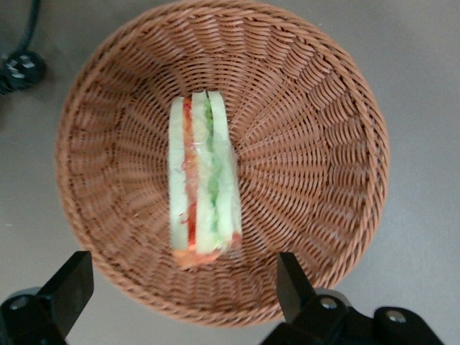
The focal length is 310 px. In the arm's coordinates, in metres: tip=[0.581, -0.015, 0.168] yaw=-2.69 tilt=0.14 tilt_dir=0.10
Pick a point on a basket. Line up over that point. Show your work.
Basket: pixel (314, 103)
Spot straight below the gripper: (208, 211)
Offset right in the image ≈ 0.090 m
Offset up in the image ≈ 0.084 m
Image right, in the arm's axes = (cos(yaw), sin(yaw)) = (cos(-2.69), sin(-2.69)) = (-0.900, -0.436)
Image up, in the arm's axes = (-sin(yaw), cos(yaw)) = (0.436, -0.900)
Move = offset right × image right + offset up × image up = 0.090 × (-0.900, -0.436) + 0.084 × (0.436, -0.900) = (-0.044, -0.115) m
Goal = tip + move = (0.581, -0.015) + (-0.044, -0.115) = (0.537, -0.130) m
Distance to move = √((-0.044)² + (-0.115)²) = 0.123 m
Lined up before the move (within 0.02 m)? 0.123 ≥ 0.02, so no
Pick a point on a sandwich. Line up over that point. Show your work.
Sandwich: pixel (203, 180)
Spot straight below the gripper: (208, 211)
Offset right in the image ≈ -0.004 m
Offset up in the image ≈ 0.023 m
Image right, in the arm's axes = (cos(yaw), sin(yaw)) = (cos(-2.69), sin(-2.69)) = (-0.900, -0.436)
Image up, in the arm's axes = (-sin(yaw), cos(yaw)) = (0.436, -0.900)
Move = offset right × image right + offset up × image up = -0.004 × (-0.900, -0.436) + 0.023 × (0.436, -0.900) = (0.014, -0.019) m
Goal = tip + move = (0.581, -0.015) + (0.014, -0.019) = (0.595, -0.034) m
Distance to move = √(0.014² + (-0.019)²) = 0.024 m
Lined up before the move (within 0.02 m)? 0.024 ≥ 0.02, so no
